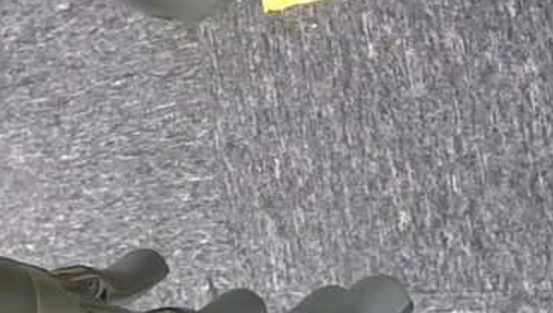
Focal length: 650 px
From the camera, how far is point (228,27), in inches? 26.8
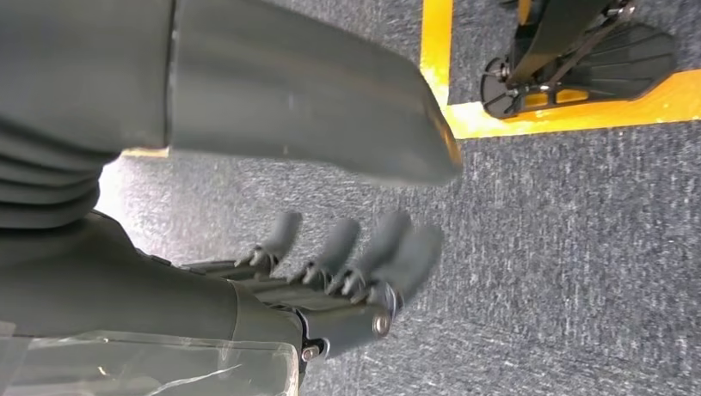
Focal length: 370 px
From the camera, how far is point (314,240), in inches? 31.4
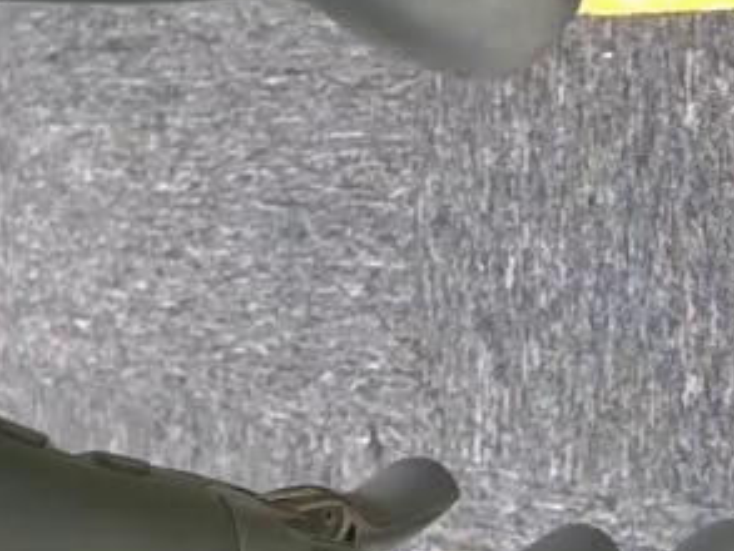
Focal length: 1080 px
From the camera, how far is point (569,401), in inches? 25.8
